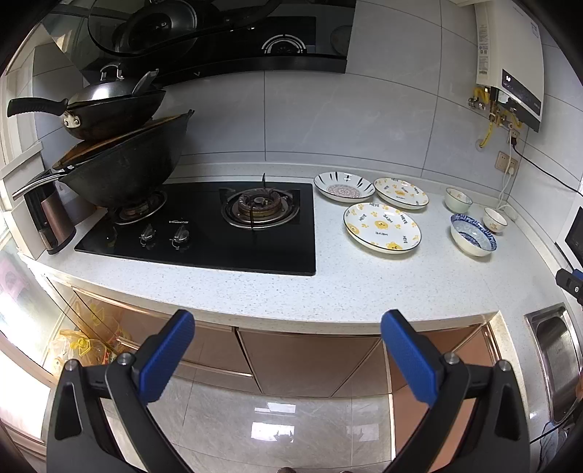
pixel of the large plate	[382, 227]
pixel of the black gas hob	[204, 226]
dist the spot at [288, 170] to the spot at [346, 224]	13.6 inches
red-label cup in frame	No
